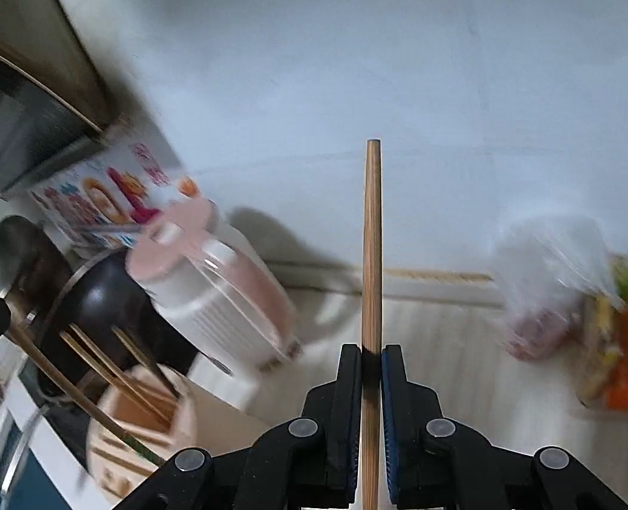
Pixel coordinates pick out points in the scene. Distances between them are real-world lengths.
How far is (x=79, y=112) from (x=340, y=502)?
44.3 cm

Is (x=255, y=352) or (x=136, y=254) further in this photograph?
(x=255, y=352)

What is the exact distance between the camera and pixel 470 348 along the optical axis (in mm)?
411

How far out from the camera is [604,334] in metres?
0.223

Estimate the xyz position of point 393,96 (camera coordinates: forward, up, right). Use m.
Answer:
(0.288, 0.136, 0.064)

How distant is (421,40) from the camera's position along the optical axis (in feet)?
0.782

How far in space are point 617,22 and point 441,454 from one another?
11.19 inches

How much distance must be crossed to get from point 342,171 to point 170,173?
27.9 cm

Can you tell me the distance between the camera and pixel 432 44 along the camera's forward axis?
0.777 ft

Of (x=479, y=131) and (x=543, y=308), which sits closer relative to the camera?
(x=479, y=131)

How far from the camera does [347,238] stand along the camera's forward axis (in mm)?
466

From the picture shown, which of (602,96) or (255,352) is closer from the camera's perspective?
(602,96)

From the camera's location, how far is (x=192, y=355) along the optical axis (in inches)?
22.86

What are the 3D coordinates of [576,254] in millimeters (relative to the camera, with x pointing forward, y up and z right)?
(261, 2, 225)

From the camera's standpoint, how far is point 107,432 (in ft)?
0.916

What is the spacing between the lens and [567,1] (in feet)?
0.528

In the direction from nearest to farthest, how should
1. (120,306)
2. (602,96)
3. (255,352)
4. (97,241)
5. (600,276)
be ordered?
(602,96)
(600,276)
(255,352)
(120,306)
(97,241)

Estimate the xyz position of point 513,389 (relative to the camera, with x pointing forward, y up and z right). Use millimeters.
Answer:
(354, -155, 221)

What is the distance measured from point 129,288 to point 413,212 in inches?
20.59

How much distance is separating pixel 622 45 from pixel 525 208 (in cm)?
18.8

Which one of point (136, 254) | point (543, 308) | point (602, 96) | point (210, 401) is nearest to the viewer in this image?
point (602, 96)

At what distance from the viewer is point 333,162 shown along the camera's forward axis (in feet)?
1.232

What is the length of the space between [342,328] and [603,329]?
0.344 meters
